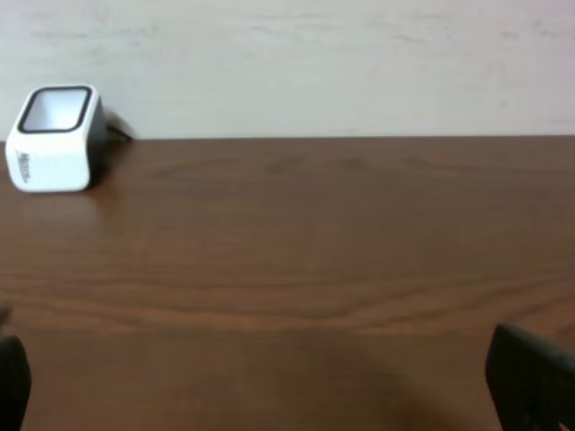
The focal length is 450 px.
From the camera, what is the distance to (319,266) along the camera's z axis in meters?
0.380

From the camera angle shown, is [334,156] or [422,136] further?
[422,136]

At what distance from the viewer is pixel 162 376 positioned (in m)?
0.282

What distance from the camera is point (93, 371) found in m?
0.283

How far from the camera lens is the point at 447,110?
598 millimetres

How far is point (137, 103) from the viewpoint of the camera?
22.68 inches

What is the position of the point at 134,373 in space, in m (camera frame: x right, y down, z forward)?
(-0.098, 0.102, 0.283)

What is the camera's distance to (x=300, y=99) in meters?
0.582

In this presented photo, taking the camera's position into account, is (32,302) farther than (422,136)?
No

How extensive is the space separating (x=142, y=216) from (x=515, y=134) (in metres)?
0.490

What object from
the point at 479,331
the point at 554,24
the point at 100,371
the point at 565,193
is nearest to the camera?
the point at 100,371

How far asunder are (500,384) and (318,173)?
1.420 feet

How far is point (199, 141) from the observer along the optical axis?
0.600 metres

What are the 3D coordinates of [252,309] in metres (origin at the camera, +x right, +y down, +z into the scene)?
(-0.026, 0.069, 0.335)

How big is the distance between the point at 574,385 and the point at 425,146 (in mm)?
538

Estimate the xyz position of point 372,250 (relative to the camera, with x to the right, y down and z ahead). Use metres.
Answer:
(0.072, 0.030, 0.398)

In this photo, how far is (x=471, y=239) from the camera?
0.414 meters

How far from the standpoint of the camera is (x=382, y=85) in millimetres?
577

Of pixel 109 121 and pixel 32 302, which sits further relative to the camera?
pixel 109 121

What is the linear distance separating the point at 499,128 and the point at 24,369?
63.7 centimetres

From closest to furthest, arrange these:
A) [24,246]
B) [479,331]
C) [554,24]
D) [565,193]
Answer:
1. [479,331]
2. [24,246]
3. [565,193]
4. [554,24]

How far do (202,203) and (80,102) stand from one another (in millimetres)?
193

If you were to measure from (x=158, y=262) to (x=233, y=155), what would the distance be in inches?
8.64
